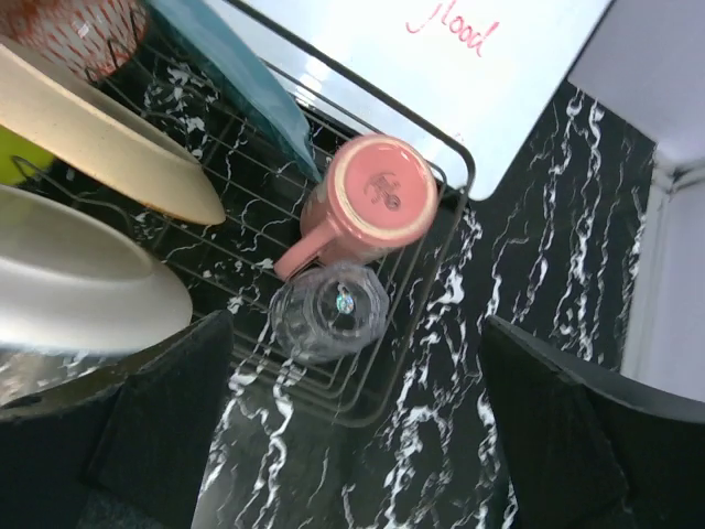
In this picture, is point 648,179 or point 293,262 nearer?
point 293,262

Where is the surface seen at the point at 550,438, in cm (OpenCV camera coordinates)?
(4.2, 3.7, 9.4)

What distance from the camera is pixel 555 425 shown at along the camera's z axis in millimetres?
91

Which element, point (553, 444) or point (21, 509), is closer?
point (21, 509)

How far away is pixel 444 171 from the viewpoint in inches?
18.25

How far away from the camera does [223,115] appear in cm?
42.5

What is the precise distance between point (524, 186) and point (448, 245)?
141 mm

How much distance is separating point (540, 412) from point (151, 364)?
0.294 feet

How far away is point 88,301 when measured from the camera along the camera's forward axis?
0.691 feet

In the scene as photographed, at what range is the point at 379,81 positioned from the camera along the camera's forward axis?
0.42 meters

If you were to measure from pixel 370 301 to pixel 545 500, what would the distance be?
0.770ft

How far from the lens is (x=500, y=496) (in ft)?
1.50

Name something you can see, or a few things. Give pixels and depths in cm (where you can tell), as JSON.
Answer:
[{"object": "clear glass", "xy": [328, 313]}, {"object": "pink mug", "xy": [379, 200], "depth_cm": 31.2}]

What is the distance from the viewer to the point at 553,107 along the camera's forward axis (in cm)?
58.1

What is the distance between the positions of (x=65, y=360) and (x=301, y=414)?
202 millimetres

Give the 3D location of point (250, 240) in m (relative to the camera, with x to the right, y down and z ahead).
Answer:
(-0.102, -0.027, 0.413)

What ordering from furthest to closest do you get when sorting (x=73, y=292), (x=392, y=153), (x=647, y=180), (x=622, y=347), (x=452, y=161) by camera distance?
(x=647, y=180)
(x=622, y=347)
(x=452, y=161)
(x=392, y=153)
(x=73, y=292)

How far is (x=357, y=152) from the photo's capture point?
0.31 m
